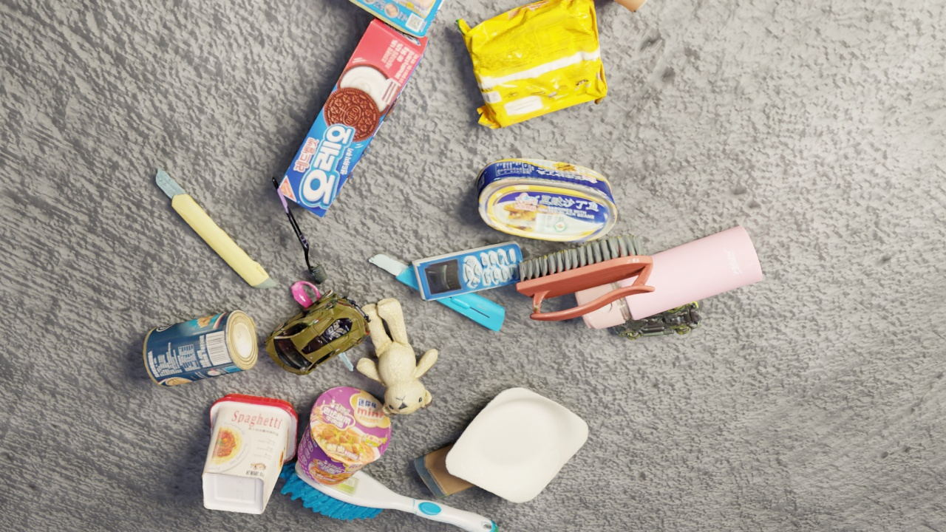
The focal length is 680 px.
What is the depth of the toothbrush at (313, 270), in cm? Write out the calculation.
Edges: (272, 179), (323, 282)
Real span parallel to the image plane ≈ 12.4 cm
Span in the image = sqrt((323 - 272)^2 + (282 - 179)^2) = 115 px
Depth = focal length * real span / span in the image = 680 * 12.4 / 115 = 73.3 cm
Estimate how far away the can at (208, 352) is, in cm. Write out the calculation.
Edges: (143, 361), (257, 336)
Real span parallel to the image plane ≈ 14.0 cm
Span in the image = sqrt((257 - 143)^2 + (361 - 336)^2) = 117 px
Depth = focal length * real span / span in the image = 680 * 14.0 / 117 = 81.4 cm
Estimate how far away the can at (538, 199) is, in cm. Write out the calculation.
Edges: (477, 191), (617, 209)
Real span parallel to the image plane ≈ 14.9 cm
Span in the image = sqrt((617 - 477)^2 + (209 - 191)^2) = 141 px
Depth = focal length * real span / span in the image = 680 * 14.9 / 141 = 71.9 cm
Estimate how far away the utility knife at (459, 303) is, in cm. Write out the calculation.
Edges: (372, 256), (503, 322)
Real span parallel to the image plane ≈ 17.5 cm
Span in the image = sqrt((503 - 372)^2 + (322 - 256)^2) = 147 px
Depth = focal length * real span / span in the image = 680 * 17.5 / 147 = 81.0 cm
